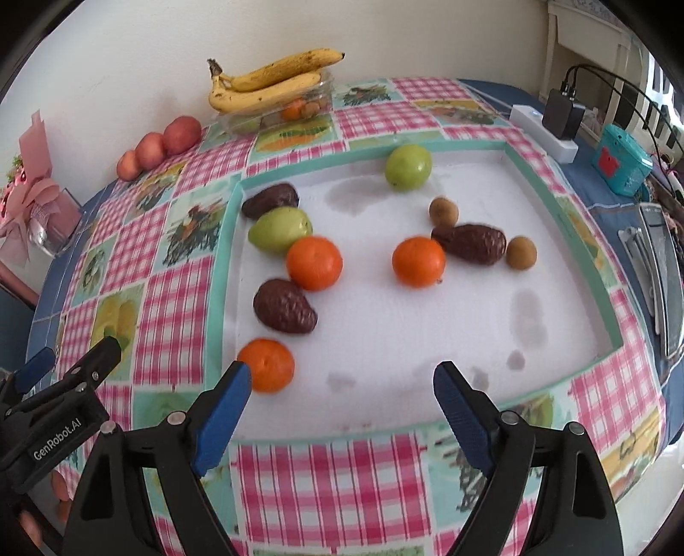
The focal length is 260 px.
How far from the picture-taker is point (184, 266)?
0.781ft

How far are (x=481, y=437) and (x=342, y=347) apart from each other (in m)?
0.117

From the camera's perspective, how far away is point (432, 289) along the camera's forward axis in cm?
17.9

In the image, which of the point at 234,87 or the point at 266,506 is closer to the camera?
the point at 266,506

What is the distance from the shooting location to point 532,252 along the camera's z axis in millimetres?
156

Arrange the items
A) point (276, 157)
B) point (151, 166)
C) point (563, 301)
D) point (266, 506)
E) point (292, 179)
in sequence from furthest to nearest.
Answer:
1. point (151, 166)
2. point (276, 157)
3. point (292, 179)
4. point (563, 301)
5. point (266, 506)

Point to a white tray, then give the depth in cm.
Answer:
[556, 274], 16.5 cm

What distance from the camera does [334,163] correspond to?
233 mm

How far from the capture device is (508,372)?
144 millimetres

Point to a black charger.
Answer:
(556,124)

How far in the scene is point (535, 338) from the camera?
149 millimetres

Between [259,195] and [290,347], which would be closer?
[290,347]

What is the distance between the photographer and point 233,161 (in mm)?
300

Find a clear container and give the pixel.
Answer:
(316, 96)

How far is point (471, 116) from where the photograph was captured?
275mm

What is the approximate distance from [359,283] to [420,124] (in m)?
0.236

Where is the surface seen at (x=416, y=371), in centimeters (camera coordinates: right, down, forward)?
(4.8, 5.0, 15.8)

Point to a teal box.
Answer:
(620,158)

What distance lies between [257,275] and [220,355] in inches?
2.93

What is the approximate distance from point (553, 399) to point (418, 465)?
0.107 metres

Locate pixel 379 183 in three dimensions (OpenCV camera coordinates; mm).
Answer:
(37, -107, 236)
